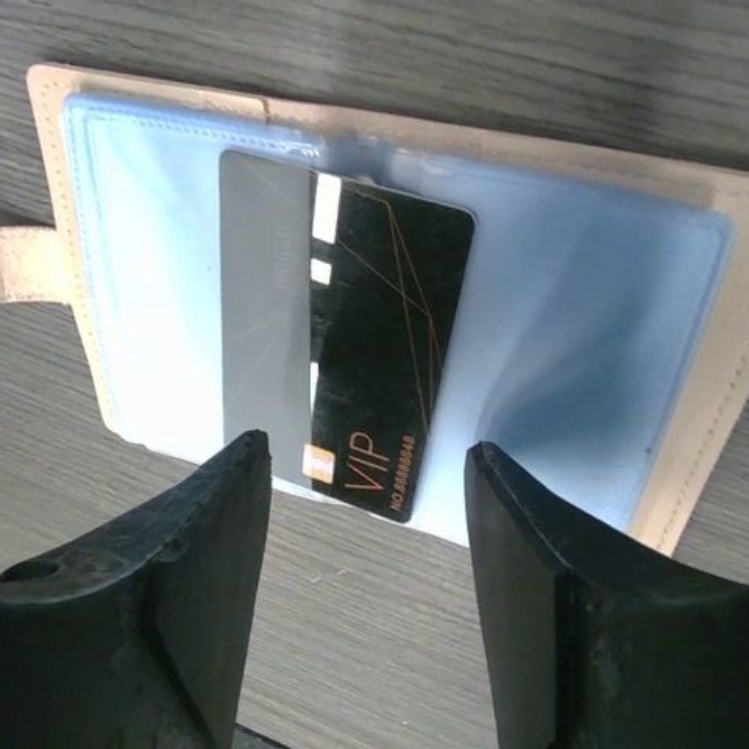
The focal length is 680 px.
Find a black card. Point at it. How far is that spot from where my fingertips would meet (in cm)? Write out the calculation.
Where the fingertips would meet: pixel (365, 453), depth ≈ 14.9 cm
Black card: pixel (340, 250), depth ≈ 13.9 cm
Ahead = object depth − fingertip depth = 13.9 − 14.9 = -1.0 cm
Right of the fingertips ≈ -0.5 cm
Down from the fingertips ≈ -4.3 cm
Distance = √(ahead² + right² + down²) = √((-1.0)² + (-0.5)² + (-4.3)²) = 4.4 cm
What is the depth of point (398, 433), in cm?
15.9
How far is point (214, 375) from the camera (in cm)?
17.0
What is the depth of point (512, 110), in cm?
12.2
